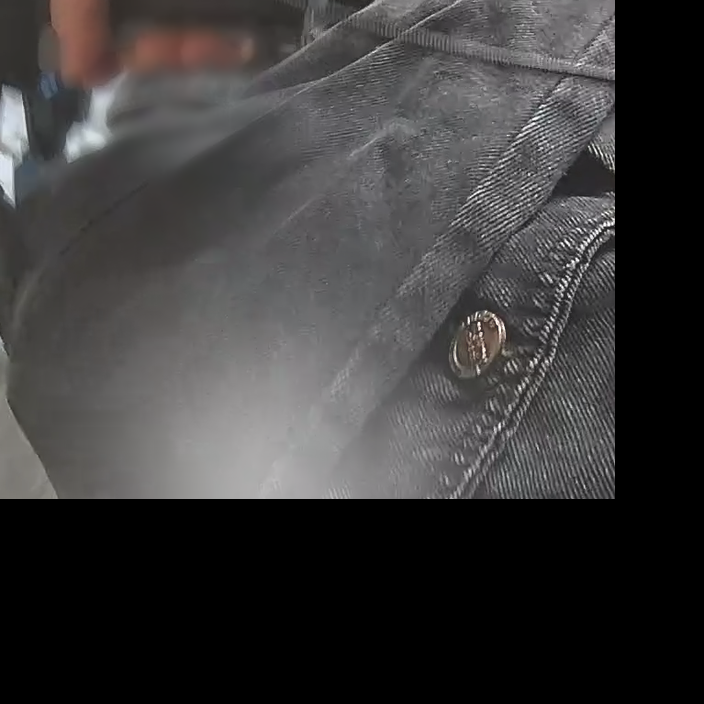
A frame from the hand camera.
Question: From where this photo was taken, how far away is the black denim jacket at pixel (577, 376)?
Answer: It's roughly 0.140 meters from the lens.

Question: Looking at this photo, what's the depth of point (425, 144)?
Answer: About 0.210 meters from the camera.

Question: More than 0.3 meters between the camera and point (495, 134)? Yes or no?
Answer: No

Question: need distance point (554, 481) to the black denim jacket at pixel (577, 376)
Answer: Around 0.024 meters, point to point.

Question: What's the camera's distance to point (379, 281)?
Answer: It's about 0.185 meters away.

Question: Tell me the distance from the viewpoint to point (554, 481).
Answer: 0.128 meters from the camera.

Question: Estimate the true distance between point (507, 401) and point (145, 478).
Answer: They're about 0.098 meters apart.

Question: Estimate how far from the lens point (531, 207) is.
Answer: It's about 0.182 meters away.

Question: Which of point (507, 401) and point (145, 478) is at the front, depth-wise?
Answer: It's point (507, 401).

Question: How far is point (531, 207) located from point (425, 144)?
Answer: roughly 0.042 meters

